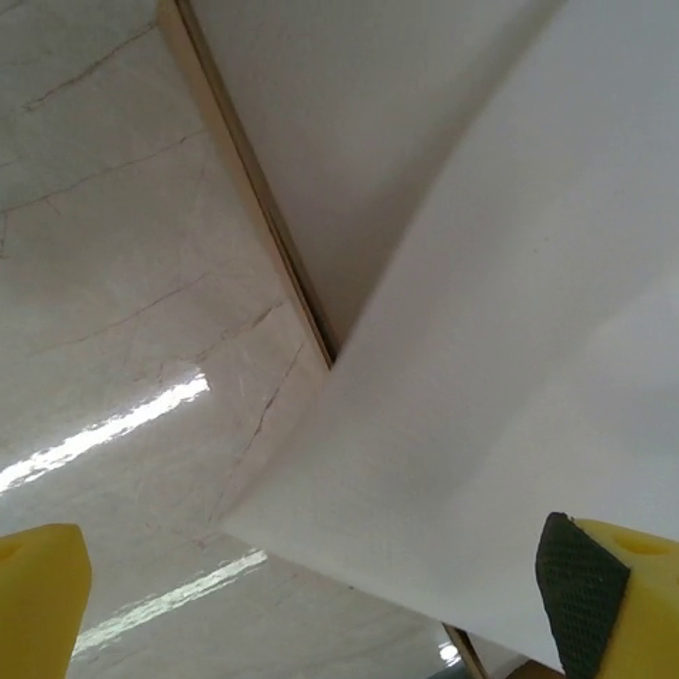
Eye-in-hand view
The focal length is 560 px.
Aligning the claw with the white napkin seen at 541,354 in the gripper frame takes 0.044 m to the right and 0.023 m up.
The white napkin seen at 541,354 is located 0.057 m from the end effector's fingertips.
